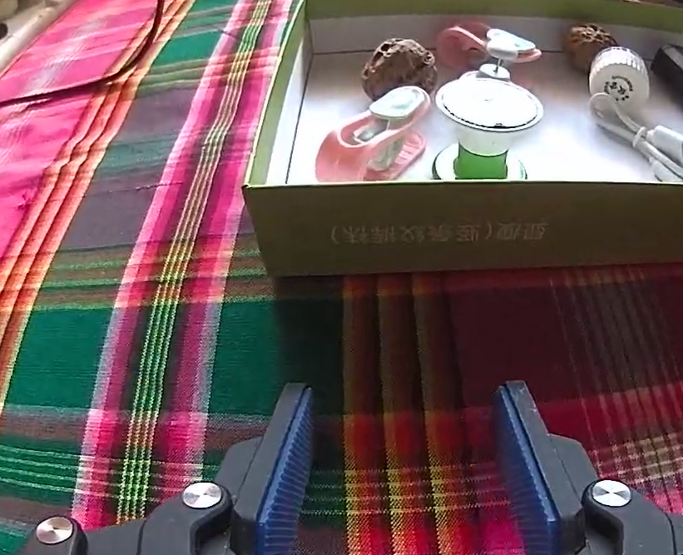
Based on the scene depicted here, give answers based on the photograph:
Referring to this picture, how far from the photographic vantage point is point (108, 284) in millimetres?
163

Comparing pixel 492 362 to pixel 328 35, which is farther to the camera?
pixel 328 35

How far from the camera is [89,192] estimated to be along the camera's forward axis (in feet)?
0.639

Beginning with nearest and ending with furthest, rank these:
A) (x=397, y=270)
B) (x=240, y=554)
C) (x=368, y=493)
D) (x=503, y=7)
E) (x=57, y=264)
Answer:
(x=240, y=554)
(x=368, y=493)
(x=397, y=270)
(x=57, y=264)
(x=503, y=7)

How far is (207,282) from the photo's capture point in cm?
15.9

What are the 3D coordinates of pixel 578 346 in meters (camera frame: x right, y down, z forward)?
(0.066, 0.020, 0.131)

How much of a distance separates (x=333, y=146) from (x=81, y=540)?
12.9 centimetres

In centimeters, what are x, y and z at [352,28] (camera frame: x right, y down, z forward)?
(0.3, -12.1, 22.9)

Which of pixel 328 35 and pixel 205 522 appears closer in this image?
pixel 205 522

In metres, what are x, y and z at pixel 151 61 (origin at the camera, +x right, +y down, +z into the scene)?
(-0.112, -0.122, 0.263)

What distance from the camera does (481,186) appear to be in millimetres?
121

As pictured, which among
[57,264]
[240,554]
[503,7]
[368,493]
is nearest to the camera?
[240,554]

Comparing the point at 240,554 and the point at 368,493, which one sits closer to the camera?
the point at 240,554

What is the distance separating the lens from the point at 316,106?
0.685ft

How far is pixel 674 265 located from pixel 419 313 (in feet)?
0.289

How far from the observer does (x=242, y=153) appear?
0.647ft

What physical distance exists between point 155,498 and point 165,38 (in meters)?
0.270

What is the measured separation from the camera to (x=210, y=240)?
0.556 ft

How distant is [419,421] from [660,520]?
0.068 m

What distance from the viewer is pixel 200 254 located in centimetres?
16.7

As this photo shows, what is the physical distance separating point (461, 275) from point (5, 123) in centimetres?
27.1

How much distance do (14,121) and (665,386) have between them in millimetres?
332

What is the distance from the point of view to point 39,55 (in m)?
0.304
